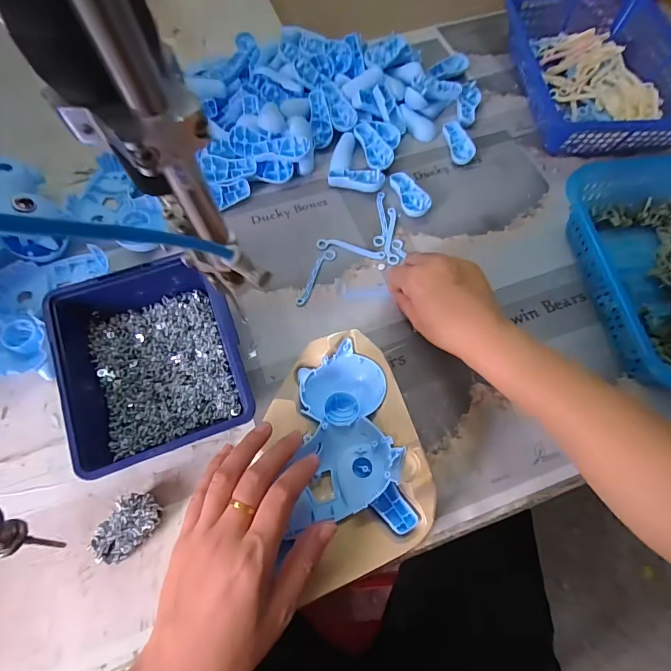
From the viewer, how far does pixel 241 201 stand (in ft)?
1.574

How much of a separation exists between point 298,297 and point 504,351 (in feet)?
0.711

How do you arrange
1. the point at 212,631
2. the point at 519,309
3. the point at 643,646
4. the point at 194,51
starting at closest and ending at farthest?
the point at 212,631 → the point at 519,309 → the point at 194,51 → the point at 643,646

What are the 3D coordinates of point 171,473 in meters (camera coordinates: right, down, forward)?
(-0.148, 0.125, 0.355)

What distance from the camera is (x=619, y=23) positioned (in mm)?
579

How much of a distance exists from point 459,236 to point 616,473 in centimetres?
28.4

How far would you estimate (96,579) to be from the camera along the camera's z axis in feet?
1.045

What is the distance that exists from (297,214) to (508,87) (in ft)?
1.236

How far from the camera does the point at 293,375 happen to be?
36.3 centimetres

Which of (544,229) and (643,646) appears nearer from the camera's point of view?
(544,229)

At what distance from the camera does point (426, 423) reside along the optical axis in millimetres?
374

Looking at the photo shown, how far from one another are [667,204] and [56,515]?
69.3cm

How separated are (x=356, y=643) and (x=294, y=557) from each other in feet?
0.966

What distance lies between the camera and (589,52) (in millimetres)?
564

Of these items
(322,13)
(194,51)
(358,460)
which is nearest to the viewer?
(358,460)

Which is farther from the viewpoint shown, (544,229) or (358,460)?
(544,229)

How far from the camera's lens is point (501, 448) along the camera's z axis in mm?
361

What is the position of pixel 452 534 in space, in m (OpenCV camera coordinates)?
(0.099, 0.168, 0.332)

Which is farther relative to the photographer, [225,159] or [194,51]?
[194,51]

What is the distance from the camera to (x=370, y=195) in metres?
0.486

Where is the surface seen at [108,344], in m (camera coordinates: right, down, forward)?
(-0.212, 0.009, 0.366)

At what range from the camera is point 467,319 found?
32.1 centimetres

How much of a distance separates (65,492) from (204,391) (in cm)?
14.7
